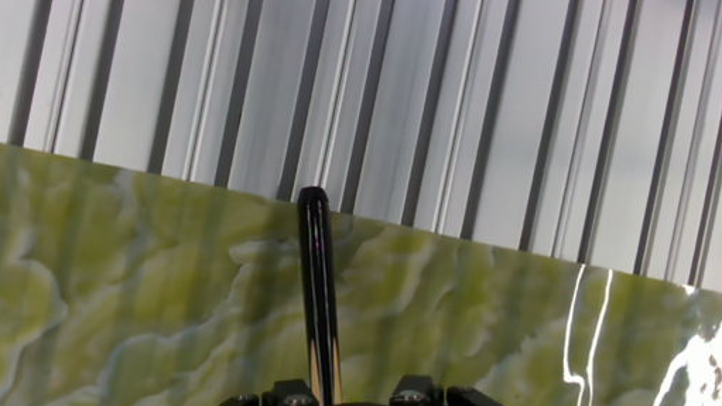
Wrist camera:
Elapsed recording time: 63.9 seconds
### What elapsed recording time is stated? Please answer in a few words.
63.9 seconds

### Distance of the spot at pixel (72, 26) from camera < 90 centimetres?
yes

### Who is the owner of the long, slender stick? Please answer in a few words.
The photograph cannot show that.

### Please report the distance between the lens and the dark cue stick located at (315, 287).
I'd estimate 38.0 centimetres.

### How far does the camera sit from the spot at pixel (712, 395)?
Somewhere near 43.2 centimetres.

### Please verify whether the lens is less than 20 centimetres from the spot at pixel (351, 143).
no

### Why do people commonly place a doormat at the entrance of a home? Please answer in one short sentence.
It allows people to wipe dirt and moisture from their shoes before entering.

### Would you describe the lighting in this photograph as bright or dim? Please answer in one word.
Bright

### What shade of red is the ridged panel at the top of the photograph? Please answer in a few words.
It is silver-grey, not red.

